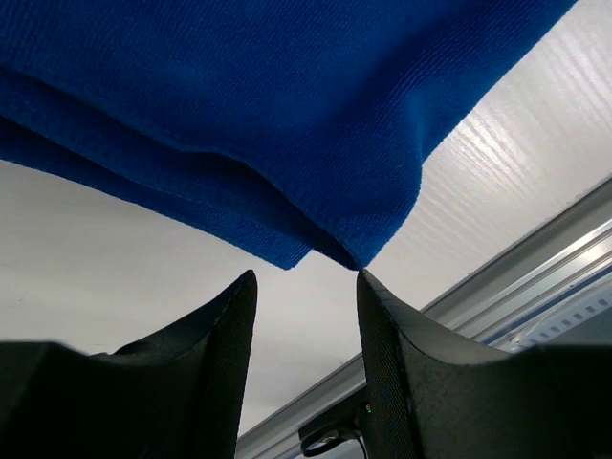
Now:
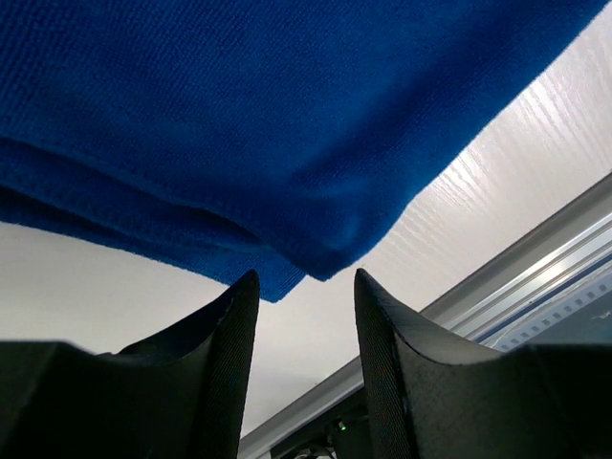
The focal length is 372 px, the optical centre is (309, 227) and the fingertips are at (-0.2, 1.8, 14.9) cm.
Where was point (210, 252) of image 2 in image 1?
[222, 211]
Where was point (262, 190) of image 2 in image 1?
[270, 145]
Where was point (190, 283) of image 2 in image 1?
[204, 245]
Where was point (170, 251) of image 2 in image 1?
[183, 208]
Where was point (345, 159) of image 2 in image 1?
[354, 113]
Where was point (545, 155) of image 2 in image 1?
[581, 118]
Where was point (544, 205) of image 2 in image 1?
[582, 176]
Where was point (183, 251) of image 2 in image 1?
[195, 207]
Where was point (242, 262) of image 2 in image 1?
[254, 225]
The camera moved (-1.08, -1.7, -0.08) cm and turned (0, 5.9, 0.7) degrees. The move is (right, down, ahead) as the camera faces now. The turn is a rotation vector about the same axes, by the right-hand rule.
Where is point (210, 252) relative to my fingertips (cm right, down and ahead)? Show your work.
Match in image 1: (222, 211)
Lens distortion: small
With the camera's turn undone = (222, 211) rotated by (0, -5.9, -0.7) degrees = (180, 212)
Disparity in y = 212 − 252 = -40 px
Pixels from centre = 212 − 227 = -15 px
Depth = (focal length × move down − pixels from centre × move ahead) / disparity = (372 × (-1.7) − (-15) × (-0.08)) / (-40) = (-632.4 − 1.2) / (-40) = -633.6 / (-40) = 15.8 cm
Right of the camera = (x − centre x) × depth / focal length = (210 − 309) × 15.8 / 372 = -4.2 cm
Down from the camera = (y − centre y) × depth / focal length = (252 − 227) × 15.8 / 372 = 1.1 cm
Offset = (right, down, depth) − fingertips = (-4.2, 1.1, 15.8) − (-0.2, 1.8, 14.9) = (-4.0, -0.7, 0.9) cm
Would the fingertips close on that exact spot? maybe
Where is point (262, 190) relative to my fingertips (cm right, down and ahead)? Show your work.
Match in image 1: (270, 145)
Lens distortion: small
With the camera's turn undone = (270, 145) rotated by (0, -5.9, -0.7) degrees = (230, 144)
Disparity in y = 144 − 190 = -46 px
Pixels from centre = 144 − 227 = -83 px
Depth = (focal length × move down − pixels from centre × move ahead) / disparity = (372 × (-1.7) − (-83) × (-0.08)) / (-46) = (-632.4 − 6.64) / (-46) = -639.04 / (-46) = 13.9 cm
Right of the camera = (x − centre x) × depth / focal length = (262 − 309) × 13.9 / 372 = -1.8 cm
Down from the camera = (y − centre y) × depth / focal length = (190 − 227) × 13.9 / 372 = -1.4 cm
Offset = (right, down, depth) − fingertips = (-1.8, -1.4, 13.9) − (-0.2, 1.8, 14.9) = (-1.6, -3.2, -1.0) cm
Would the fingertips close on that exact spot? no
